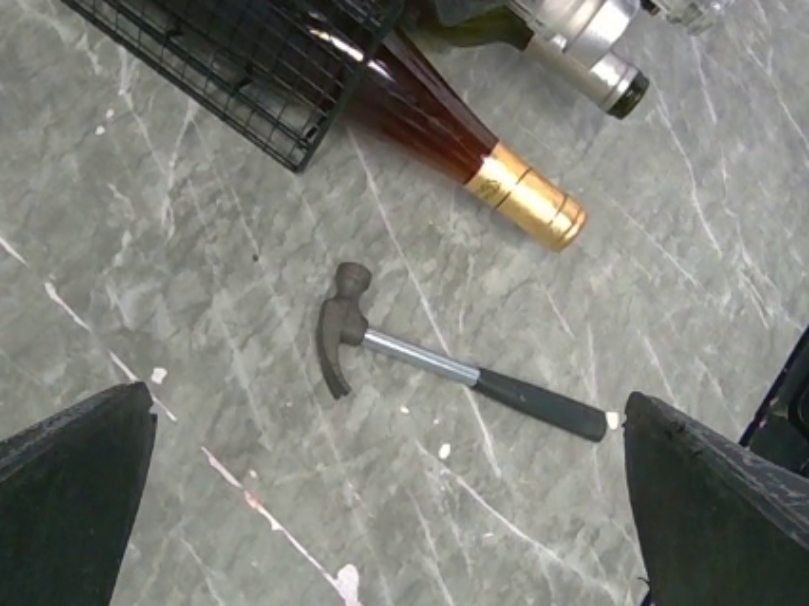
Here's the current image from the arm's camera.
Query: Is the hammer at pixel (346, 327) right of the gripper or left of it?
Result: Left
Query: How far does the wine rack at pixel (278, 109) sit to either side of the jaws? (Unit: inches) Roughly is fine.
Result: 3 in left
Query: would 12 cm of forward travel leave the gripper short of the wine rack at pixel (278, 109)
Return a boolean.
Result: True
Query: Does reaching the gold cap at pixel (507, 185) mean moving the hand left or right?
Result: Right
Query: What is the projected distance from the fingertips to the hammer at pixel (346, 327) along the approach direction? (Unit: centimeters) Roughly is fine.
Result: Roughly 16 cm
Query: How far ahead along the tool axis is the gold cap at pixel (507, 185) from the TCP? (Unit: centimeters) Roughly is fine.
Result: Roughly 23 cm
